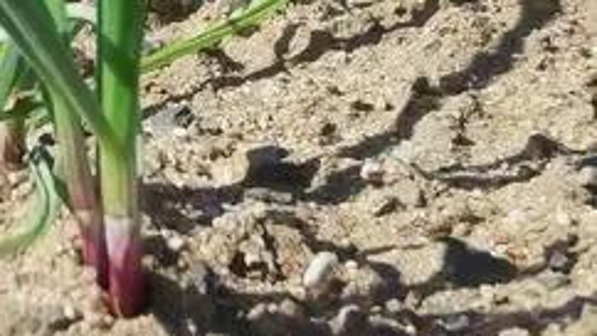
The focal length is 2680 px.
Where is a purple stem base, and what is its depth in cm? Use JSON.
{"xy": [124, 268], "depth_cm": 42.3}
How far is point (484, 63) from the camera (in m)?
0.511
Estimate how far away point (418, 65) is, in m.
0.512
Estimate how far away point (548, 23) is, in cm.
52.3
